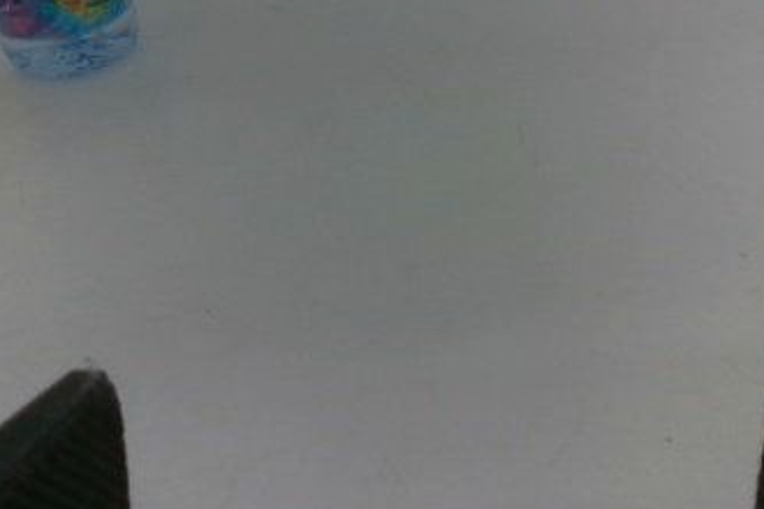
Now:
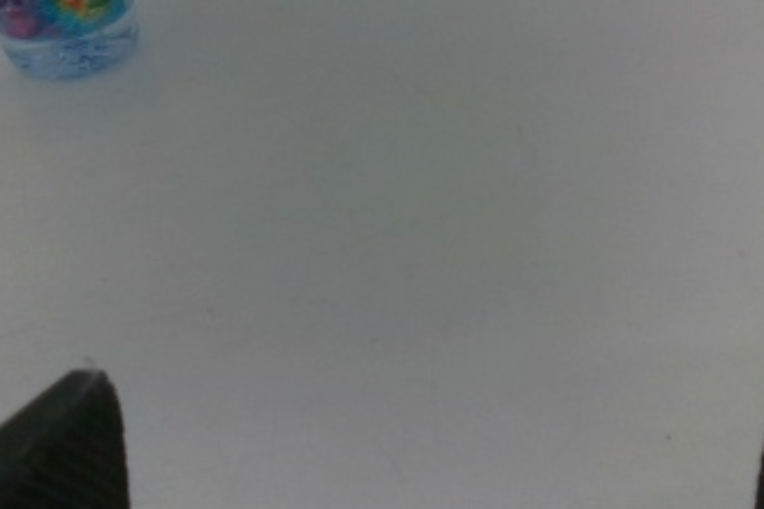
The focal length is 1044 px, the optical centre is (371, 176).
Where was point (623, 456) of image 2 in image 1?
[625, 458]
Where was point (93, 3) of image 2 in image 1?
[92, 2]
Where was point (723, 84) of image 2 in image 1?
[724, 83]
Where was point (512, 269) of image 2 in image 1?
[513, 269]
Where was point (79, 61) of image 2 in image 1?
[78, 60]
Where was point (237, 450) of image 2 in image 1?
[236, 451]
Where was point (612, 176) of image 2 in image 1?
[613, 176]
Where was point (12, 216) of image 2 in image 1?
[10, 216]
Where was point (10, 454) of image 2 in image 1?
on the gripper
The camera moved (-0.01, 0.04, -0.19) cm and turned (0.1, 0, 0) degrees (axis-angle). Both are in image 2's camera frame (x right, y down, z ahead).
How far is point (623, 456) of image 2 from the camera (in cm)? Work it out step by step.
In image 1: (625, 458)
Lens distortion: small
Corrected for the turn = (625, 458) rotated by (-0.1, 0, 0) degrees = (625, 460)
Disparity in y = 460 - 456 = 4 px, too small to triangulate
Depth ≈ 28.9 cm
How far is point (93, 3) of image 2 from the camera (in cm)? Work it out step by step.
In image 1: (92, 2)
Lens distortion: small
Corrected for the turn = (92, 2) rotated by (-0.1, 0, 0) degrees = (92, 4)
Disparity in x = 92 - 93 = -1 px, too small to triangulate
Depth ≈ 47.9 cm
